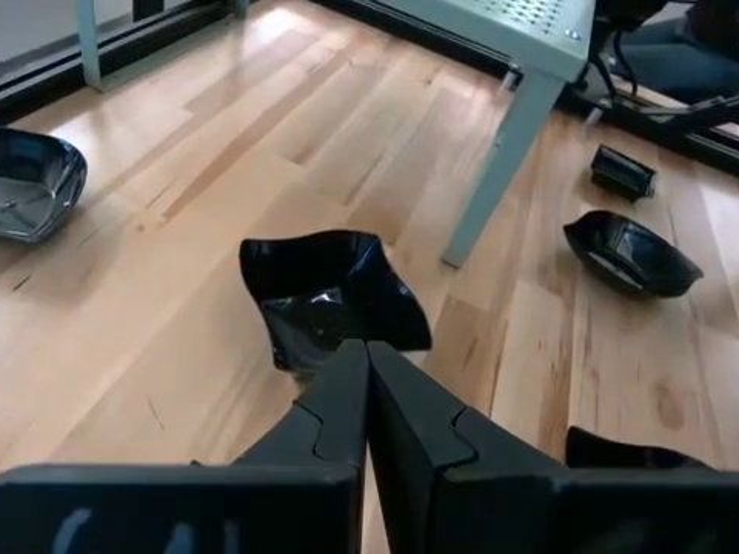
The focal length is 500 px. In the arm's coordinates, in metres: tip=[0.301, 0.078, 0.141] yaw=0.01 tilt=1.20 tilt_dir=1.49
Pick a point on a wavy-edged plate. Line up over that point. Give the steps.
Wavy-edged plate: pixel (333, 293)
Where the gripper would land: below the image
Offset right in the image ≈ 0.022 m
Offset up in the image ≈ 0.155 m
Image right, in the arm's axes = (cos(yaw), sin(yaw)) = (cos(0.01), sin(0.01)) = (1.000, 0.010)
Image up, in the arm's axes = (-sin(yaw), cos(yaw)) = (-0.010, 1.000)
Move = offset right × image right + offset up × image up = 0.022 × (1.000, 0.010) + 0.155 × (-0.010, 1.000) = (0.020, 0.155) m
Target = tip + move = (0.301, 0.078) + (0.020, 0.155) = (0.321, 0.233) m
Distance to move = √(0.020² + 0.155²) = 0.156 m
Already lined up (within 0.02 m)? 0.156 ≥ 0.02, so no
